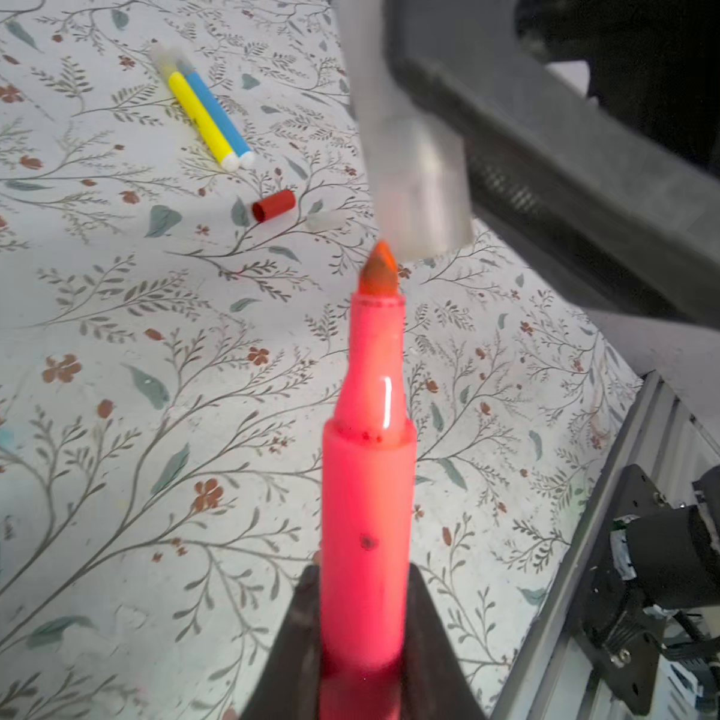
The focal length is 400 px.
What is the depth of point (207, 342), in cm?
25.5
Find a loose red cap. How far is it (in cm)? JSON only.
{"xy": [273, 206], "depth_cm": 33.0}
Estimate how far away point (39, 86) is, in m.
0.29
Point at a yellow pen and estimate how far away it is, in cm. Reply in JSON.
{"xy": [198, 116], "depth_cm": 33.7}
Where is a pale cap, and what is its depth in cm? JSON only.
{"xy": [417, 180], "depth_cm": 5.8}
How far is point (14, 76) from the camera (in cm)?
28.2
